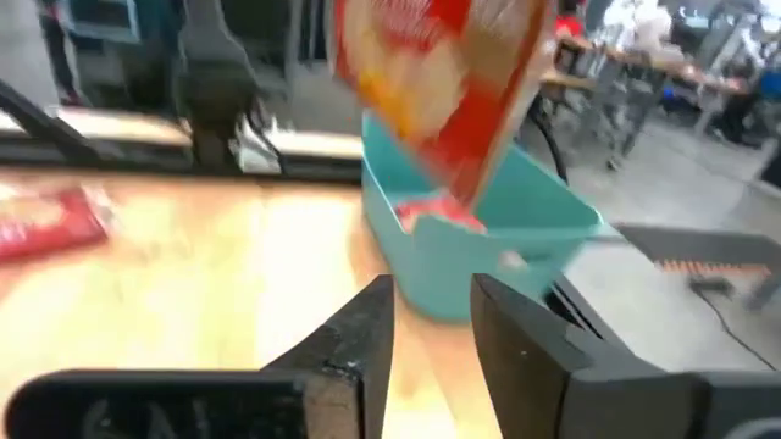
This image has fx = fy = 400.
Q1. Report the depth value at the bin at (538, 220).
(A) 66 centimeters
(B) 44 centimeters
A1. B

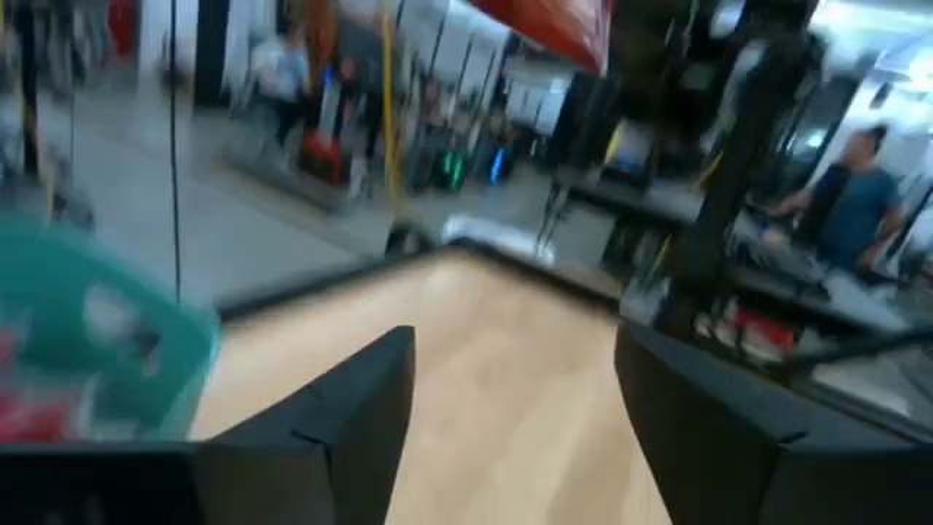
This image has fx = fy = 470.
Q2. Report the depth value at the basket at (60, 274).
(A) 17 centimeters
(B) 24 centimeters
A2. B

